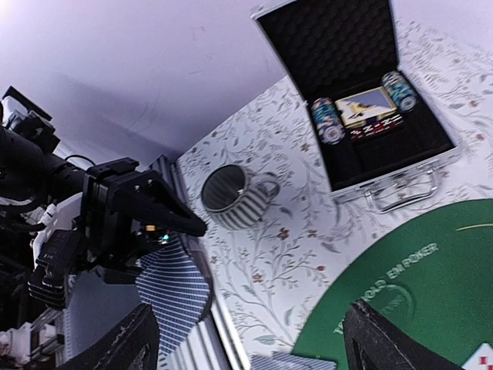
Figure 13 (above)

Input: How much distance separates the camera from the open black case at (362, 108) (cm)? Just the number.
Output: 39.8
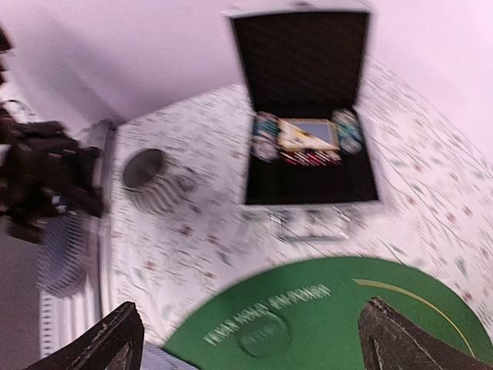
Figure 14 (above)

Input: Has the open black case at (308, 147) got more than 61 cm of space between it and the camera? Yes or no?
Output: no
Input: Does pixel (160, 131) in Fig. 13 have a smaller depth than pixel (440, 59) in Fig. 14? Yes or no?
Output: no
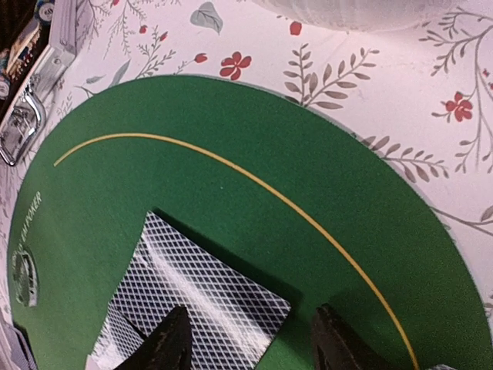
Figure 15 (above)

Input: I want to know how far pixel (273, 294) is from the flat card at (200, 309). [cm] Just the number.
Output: 3.8
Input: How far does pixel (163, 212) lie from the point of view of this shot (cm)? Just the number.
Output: 12.9
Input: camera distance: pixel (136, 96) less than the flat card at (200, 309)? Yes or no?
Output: no
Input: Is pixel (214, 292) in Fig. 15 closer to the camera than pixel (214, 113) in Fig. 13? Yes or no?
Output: yes
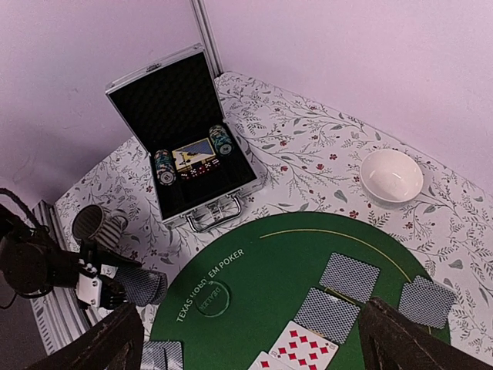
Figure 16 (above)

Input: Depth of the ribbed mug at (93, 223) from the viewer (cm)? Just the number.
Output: 47.8
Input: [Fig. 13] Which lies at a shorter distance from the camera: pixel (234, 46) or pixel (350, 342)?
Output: pixel (350, 342)
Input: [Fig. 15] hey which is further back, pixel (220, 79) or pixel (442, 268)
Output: pixel (220, 79)
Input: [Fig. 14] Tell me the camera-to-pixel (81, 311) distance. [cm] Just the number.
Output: 32.4
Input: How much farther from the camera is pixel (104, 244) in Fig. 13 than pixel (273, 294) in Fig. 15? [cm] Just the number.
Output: 9.4
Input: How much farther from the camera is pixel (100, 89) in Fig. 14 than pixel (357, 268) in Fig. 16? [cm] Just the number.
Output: 19.3
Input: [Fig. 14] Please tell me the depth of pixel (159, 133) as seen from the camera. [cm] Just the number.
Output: 54.9
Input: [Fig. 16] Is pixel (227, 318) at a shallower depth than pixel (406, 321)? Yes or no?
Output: no
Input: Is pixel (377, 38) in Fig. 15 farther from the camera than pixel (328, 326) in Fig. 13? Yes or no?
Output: no
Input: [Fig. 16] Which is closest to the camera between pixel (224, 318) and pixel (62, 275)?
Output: pixel (62, 275)
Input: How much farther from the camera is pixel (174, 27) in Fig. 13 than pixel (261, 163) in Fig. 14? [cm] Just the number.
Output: 7.4
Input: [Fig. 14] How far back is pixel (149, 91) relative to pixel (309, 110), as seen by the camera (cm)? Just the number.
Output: 17.0
